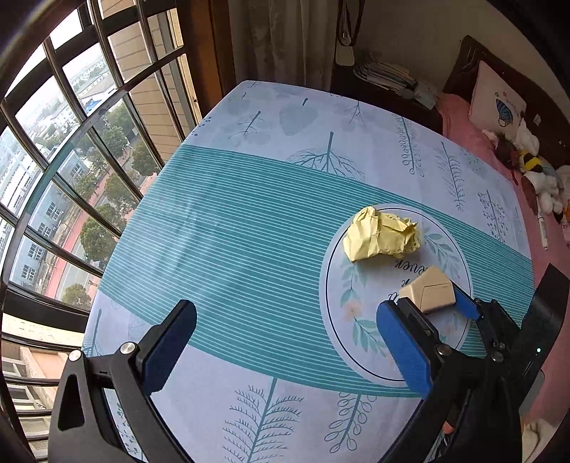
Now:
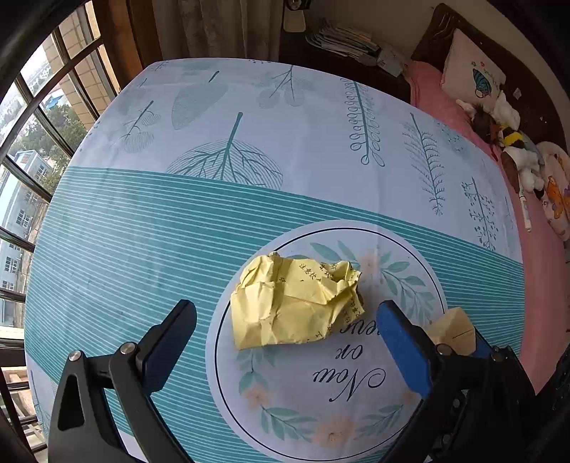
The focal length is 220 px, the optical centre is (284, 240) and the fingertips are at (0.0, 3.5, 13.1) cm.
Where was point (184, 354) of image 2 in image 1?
[303, 275]
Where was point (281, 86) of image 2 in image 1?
[355, 116]
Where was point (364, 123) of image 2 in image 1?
[410, 148]
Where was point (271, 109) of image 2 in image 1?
[351, 132]
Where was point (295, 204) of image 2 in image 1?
[373, 191]
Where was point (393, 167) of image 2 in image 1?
[429, 177]
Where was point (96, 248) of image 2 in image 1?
[226, 202]
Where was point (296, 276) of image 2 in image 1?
[386, 218]
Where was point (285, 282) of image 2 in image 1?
[381, 220]
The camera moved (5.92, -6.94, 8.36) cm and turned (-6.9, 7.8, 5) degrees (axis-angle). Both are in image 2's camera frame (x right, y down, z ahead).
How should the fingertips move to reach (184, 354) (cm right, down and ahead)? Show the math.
Match in image 1: (303, 275)
Lens distortion: too large to triangulate
Estimated depth ≈ 12.3 cm
Right of the camera ≈ -6.7 cm
Down from the camera ≈ 7.7 cm
Offset = (right, down, depth) - fingertips = (-6.7, 7.7, 12.3) - (0.0, 3.5, 13.1) = (-6.7, 4.2, -0.8) cm
Is that point where the fingertips would close? no
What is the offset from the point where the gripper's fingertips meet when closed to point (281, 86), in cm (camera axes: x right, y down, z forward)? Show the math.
Match in image 1: (355, 116)
Lens distortion: too large to triangulate
Estimated depth ≈ 21.1 cm
Right of the camera ≈ -0.3 cm
Down from the camera ≈ -18.1 cm
Offset = (right, down, depth) - fingertips = (-0.3, -18.1, 21.1) - (0.0, 3.5, 13.1) = (-0.3, -21.6, 8.0) cm
Is that point where the fingertips would close? no
